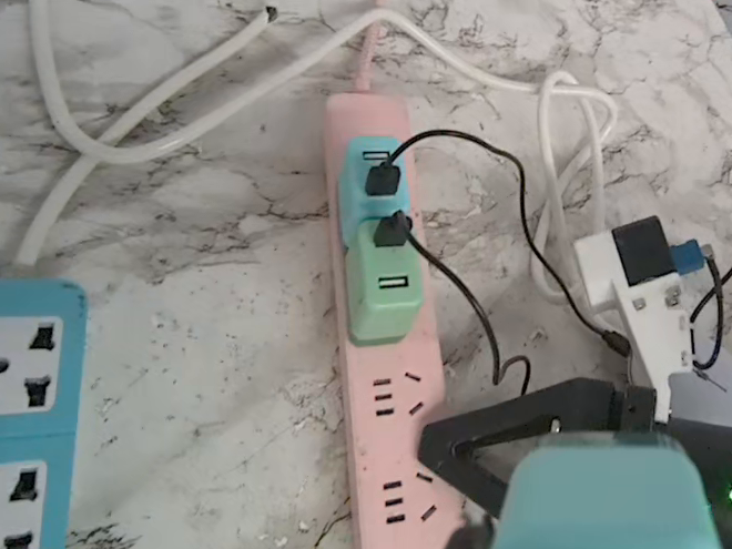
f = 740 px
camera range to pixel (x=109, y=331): 14.7 inches
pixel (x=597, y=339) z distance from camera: 17.9 inches
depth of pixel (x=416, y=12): 20.0 inches
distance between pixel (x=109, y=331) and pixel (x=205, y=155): 3.7 inches
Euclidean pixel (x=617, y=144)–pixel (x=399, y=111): 7.3 inches
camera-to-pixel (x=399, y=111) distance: 17.3 inches
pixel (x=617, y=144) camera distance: 20.8 inches
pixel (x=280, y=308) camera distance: 15.8 inches
